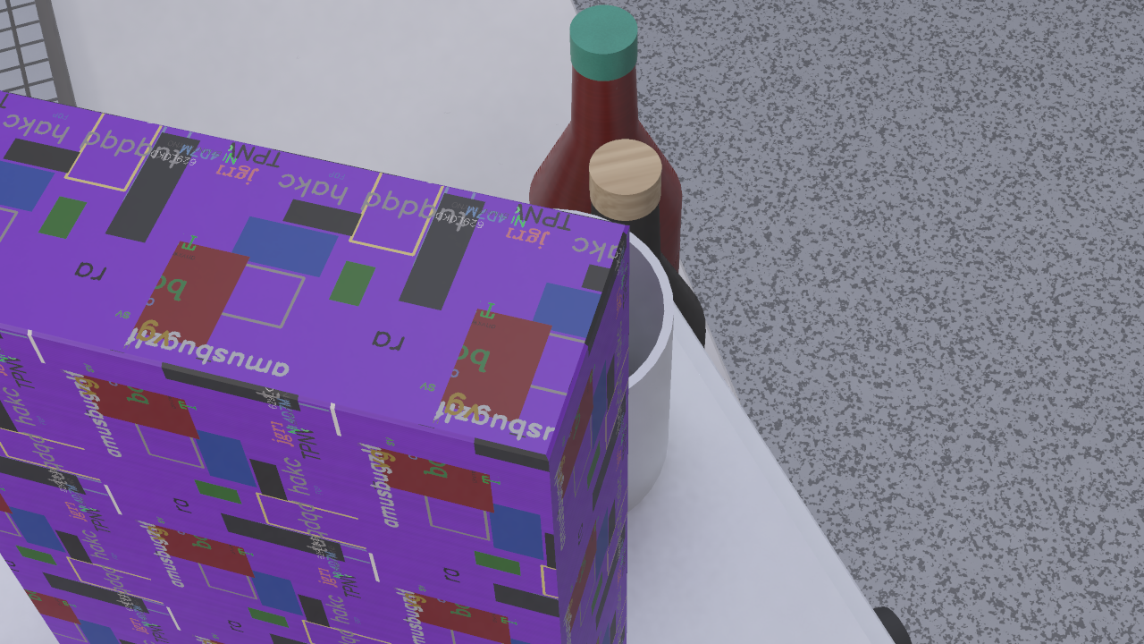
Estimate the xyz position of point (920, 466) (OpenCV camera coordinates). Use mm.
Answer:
(357, 148, 1729)

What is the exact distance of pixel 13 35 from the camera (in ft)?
3.77

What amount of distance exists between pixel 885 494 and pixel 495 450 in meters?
1.43

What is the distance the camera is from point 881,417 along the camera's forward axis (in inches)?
69.45

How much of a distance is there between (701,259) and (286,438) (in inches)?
61.18

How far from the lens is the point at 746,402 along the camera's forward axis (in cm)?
177.9

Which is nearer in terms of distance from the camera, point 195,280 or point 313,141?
point 195,280

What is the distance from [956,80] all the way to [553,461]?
5.885 ft

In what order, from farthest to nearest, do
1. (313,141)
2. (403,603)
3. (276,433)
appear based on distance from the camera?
(313,141) → (403,603) → (276,433)

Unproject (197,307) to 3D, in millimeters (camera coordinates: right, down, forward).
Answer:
(-77, -3, 347)

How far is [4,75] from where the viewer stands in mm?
1123

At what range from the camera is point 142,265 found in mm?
353

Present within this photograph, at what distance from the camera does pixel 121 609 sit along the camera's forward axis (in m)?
0.46

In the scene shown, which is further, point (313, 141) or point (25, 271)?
point (313, 141)

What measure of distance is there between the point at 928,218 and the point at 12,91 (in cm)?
111.2

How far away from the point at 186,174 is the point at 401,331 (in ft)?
0.21

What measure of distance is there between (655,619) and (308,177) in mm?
236

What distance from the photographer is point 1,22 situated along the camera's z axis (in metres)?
1.15

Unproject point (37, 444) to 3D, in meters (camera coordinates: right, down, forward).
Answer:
(-0.123, 0.028, 0.388)

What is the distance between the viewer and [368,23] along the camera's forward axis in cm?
116.6

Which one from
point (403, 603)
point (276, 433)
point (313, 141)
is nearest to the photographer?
point (276, 433)

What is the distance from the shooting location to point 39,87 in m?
1.12
